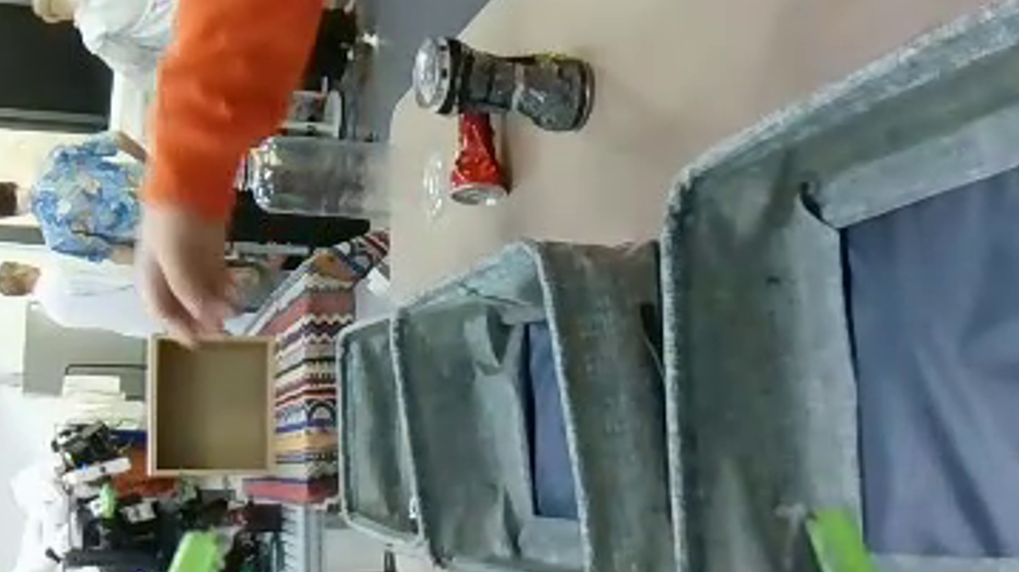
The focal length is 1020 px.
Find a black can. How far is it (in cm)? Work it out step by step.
Pixel: (456, 78)
Edges: (413, 71), (590, 99)
Span in the image = √((590 - 413)² + (99 - 71)²) = 179 px
Real span ≈ 13.7 cm
Distance = focal length · real span / span in the image = 1020 · 13.7 / 179 = 78.1 cm
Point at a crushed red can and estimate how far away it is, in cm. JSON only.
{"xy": [482, 183], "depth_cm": 91.9}
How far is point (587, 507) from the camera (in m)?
0.552
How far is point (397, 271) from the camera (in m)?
1.250
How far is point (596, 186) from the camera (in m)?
0.761
